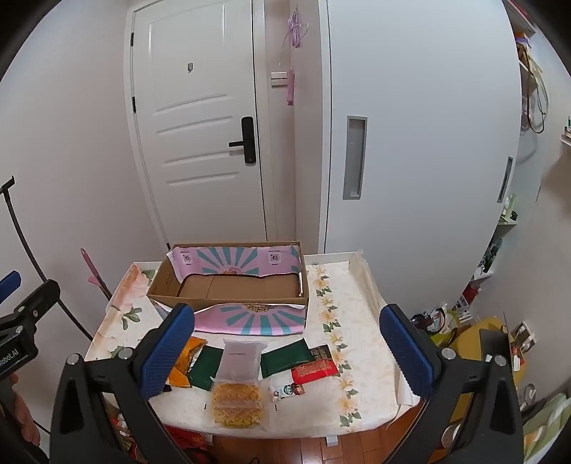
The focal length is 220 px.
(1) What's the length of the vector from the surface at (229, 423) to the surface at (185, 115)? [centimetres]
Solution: about 134.1 centimetres
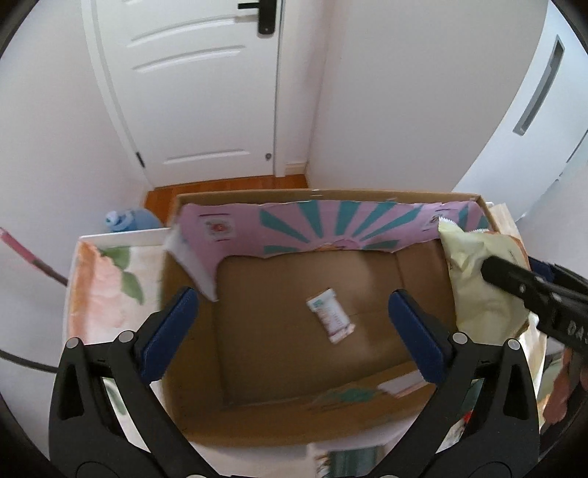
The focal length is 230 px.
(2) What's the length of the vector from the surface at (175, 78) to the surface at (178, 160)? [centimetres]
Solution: about 47.5 centimetres
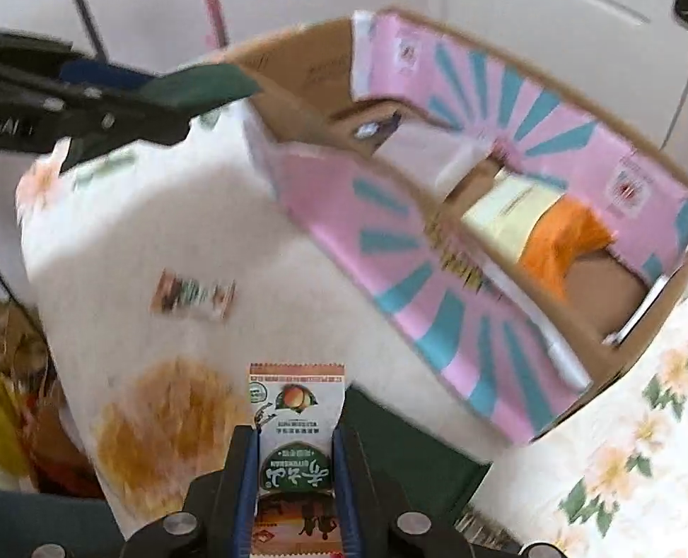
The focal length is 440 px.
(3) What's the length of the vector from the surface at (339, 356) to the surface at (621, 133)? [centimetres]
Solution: about 23.5 centimetres
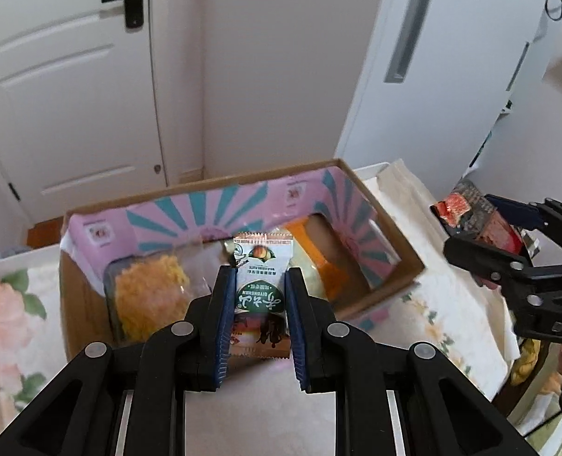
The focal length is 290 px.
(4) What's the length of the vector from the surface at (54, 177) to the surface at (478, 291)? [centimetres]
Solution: about 144.4 centimetres
